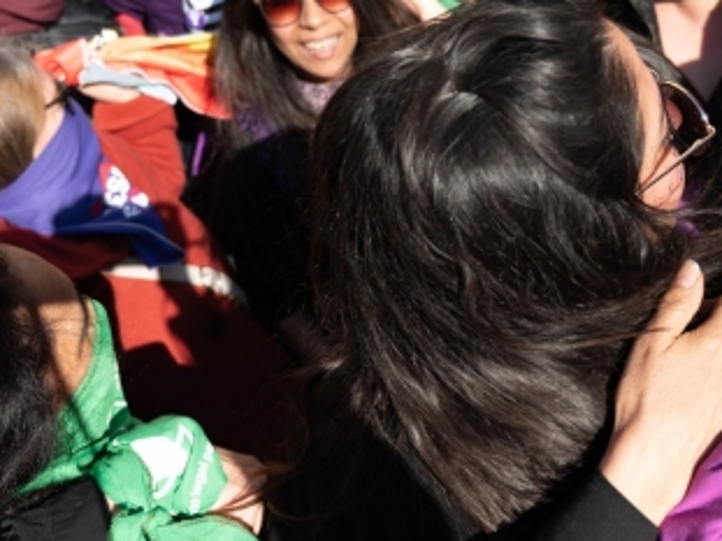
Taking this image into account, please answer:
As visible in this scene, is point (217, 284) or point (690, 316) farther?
point (217, 284)

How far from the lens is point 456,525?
3.72 ft

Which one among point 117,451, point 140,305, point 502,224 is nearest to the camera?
point 502,224

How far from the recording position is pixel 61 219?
1.86m

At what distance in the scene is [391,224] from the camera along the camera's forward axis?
3.41 ft

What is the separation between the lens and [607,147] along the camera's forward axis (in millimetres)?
1037

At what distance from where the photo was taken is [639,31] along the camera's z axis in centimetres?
226

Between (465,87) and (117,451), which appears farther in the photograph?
(117,451)

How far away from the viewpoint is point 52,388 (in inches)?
50.9

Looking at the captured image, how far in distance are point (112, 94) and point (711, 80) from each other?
1.78 metres

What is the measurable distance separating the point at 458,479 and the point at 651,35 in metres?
1.59

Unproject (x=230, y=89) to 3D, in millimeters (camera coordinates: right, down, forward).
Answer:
(-375, -529, 2398)

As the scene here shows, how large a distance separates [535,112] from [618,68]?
0.20 meters

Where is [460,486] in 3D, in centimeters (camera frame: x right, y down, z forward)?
(13, 28, 112)

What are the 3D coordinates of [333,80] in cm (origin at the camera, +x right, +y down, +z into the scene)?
(-8, -54, 232)

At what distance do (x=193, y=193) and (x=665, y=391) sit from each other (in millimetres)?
1856

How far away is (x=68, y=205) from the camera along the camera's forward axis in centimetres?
187

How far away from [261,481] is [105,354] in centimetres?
33

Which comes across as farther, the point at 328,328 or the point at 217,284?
the point at 217,284

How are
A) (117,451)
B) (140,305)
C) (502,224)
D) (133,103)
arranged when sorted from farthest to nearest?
(133,103)
(140,305)
(117,451)
(502,224)

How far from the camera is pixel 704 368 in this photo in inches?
41.5

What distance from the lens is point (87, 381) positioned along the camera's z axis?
136 centimetres

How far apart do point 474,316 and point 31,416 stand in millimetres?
667
